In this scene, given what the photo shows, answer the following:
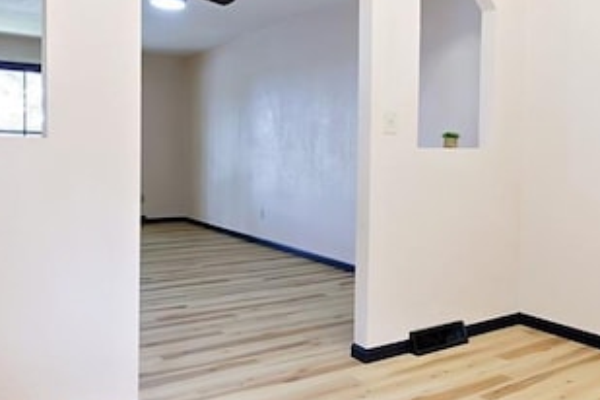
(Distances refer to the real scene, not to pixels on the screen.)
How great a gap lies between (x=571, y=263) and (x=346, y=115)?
273 cm

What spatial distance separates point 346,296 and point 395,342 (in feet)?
4.51

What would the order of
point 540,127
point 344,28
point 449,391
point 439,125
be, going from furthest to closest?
point 344,28, point 439,125, point 540,127, point 449,391

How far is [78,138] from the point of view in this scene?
230 centimetres

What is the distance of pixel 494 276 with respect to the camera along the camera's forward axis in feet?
11.5

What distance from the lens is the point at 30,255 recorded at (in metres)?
2.24

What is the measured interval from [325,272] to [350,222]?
507 mm

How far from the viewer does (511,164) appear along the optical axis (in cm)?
351

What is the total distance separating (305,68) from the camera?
20.0 feet

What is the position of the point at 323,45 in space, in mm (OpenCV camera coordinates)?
(245, -1452, 5802)

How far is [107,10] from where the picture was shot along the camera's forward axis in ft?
7.64

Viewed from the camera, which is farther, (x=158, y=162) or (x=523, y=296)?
(x=158, y=162)

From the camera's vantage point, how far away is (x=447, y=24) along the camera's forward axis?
448 centimetres

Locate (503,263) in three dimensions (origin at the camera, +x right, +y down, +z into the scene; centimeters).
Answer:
(123, 38, 353)

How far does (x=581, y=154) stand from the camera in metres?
3.18

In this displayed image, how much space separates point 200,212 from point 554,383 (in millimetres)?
6677

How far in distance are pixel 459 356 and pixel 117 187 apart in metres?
1.86

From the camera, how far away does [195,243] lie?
712 cm

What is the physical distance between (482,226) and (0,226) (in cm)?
238

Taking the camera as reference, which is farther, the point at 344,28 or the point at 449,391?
the point at 344,28

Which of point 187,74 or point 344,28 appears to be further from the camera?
point 187,74

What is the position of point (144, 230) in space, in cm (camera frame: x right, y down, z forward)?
(-199, 40, 837)

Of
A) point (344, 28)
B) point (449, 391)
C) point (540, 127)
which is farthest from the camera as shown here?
point (344, 28)
